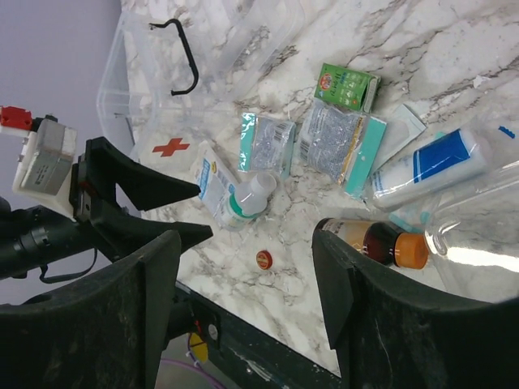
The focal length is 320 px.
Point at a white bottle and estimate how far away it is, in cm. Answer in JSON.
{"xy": [240, 207], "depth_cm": 40.6}
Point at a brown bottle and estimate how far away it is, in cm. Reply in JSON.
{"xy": [381, 241], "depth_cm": 26.9}
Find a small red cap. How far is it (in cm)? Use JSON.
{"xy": [263, 258], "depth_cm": 43.9}
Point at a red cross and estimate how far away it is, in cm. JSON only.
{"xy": [168, 149], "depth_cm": 46.6}
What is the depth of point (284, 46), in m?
0.372
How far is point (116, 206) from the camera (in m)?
0.313
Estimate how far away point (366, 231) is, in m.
0.278
